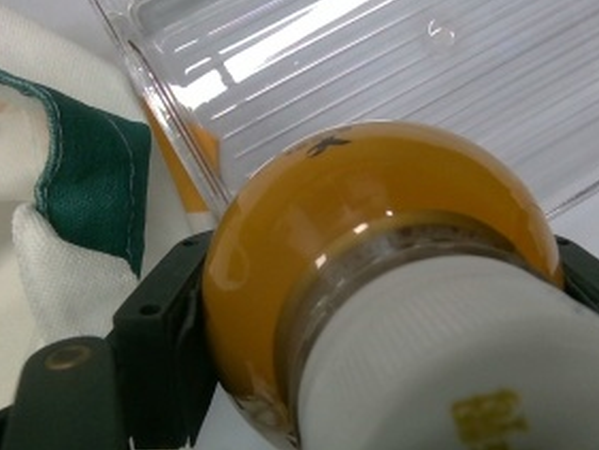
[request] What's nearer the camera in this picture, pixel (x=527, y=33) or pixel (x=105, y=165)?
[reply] Pixel (x=105, y=165) is the nearer one.
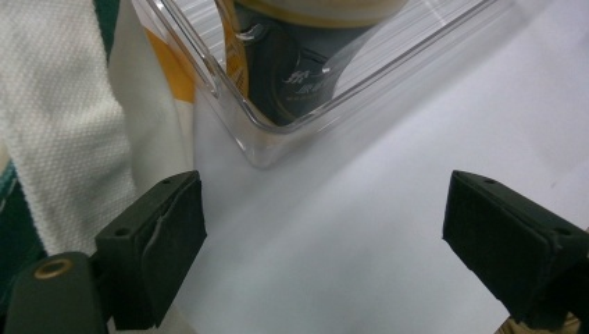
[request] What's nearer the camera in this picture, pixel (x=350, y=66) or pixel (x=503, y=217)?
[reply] Pixel (x=503, y=217) is the nearer one.
